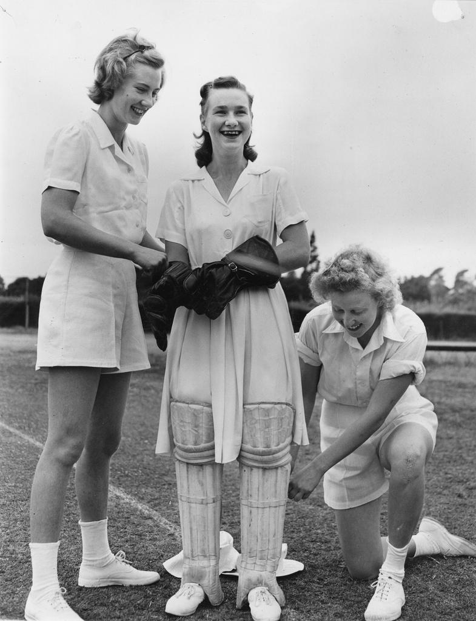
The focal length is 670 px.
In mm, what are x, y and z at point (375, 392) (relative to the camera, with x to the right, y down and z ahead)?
(493, 296, 2430)

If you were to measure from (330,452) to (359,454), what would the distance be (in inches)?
15.4

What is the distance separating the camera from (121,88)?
234 centimetres

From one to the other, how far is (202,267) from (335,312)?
53cm

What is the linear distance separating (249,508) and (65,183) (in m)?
1.25

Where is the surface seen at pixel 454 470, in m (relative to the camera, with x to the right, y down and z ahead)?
(1.45, 1.07, 4.54)

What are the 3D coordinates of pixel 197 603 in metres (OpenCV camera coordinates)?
(-0.14, 0.98, 2.26)

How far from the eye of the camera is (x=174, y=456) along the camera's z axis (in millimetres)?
2365

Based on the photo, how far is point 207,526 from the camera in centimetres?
230

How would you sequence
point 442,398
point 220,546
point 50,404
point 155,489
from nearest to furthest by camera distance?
point 50,404
point 220,546
point 155,489
point 442,398

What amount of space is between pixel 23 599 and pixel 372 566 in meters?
1.30

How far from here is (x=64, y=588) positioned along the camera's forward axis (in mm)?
2279

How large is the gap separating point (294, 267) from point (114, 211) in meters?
0.66

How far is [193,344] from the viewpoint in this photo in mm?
2350

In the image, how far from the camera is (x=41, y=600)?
2107 millimetres

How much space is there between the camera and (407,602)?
94.9 inches

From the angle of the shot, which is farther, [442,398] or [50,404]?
[442,398]

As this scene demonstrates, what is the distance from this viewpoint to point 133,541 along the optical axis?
307 centimetres

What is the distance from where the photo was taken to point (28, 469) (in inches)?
166

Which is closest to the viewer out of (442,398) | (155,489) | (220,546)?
(220,546)

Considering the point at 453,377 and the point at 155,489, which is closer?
the point at 155,489

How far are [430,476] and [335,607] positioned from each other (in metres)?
2.21

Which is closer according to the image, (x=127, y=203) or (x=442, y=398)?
(x=127, y=203)
